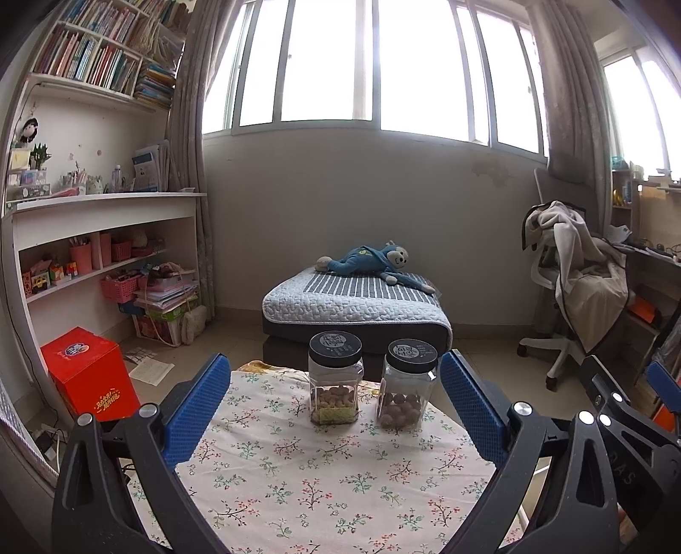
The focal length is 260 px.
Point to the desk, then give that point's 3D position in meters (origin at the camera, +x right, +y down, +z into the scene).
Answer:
[319, 490], at (-0.023, 0.314, 0.305)

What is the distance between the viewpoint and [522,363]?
1.028m

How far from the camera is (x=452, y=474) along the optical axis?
0.318 metres

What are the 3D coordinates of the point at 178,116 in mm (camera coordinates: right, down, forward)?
(-806, -849, 969)

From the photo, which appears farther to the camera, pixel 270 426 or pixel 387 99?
pixel 387 99

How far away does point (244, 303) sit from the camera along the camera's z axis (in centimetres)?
140.3

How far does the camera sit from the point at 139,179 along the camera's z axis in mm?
1041

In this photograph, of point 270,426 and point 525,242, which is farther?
point 525,242

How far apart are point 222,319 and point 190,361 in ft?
1.399

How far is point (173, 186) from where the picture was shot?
3.664ft

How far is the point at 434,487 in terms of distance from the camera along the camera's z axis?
0.299 m

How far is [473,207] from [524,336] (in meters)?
0.836

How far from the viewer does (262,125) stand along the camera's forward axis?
3.750 ft

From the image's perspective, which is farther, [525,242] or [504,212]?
[504,212]

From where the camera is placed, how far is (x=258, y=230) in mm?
1289

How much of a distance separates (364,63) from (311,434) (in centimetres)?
158.6

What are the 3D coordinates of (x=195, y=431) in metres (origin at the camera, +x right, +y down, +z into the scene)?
(-0.050, 0.053, 0.073)

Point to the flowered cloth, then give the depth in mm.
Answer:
(264, 460), 351 mm

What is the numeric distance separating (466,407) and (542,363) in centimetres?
141.5
